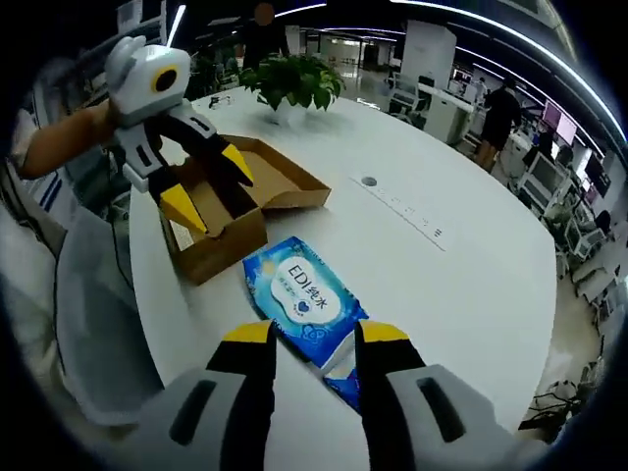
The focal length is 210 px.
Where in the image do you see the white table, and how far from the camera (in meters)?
(471, 286), 0.317 meters

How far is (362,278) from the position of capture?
0.33 meters

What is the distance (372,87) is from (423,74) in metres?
1.43

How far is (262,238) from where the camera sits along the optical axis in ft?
1.16

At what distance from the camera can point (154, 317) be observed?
0.26 metres

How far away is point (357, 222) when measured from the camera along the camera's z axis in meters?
0.41

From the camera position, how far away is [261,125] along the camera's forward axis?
0.74 m

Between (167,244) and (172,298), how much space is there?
0.13m

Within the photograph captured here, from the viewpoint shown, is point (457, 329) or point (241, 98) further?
point (241, 98)

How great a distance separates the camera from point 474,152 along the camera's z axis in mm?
2085

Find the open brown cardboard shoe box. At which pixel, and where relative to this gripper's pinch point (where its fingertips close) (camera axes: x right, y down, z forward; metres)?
(231, 211), offset (-0.191, -0.099, 0.289)

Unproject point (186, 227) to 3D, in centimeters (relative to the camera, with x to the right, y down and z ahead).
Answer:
(-10.2, -0.4, 14.2)

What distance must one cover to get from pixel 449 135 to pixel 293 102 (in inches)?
108.76

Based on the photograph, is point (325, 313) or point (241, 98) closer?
point (325, 313)

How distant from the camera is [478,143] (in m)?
1.90

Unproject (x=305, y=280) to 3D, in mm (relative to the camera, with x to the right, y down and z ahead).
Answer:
(-13, 68, 288)

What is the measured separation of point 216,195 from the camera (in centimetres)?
45.0

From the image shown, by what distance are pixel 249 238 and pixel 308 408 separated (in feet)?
0.91

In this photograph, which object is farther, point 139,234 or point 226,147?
point 139,234
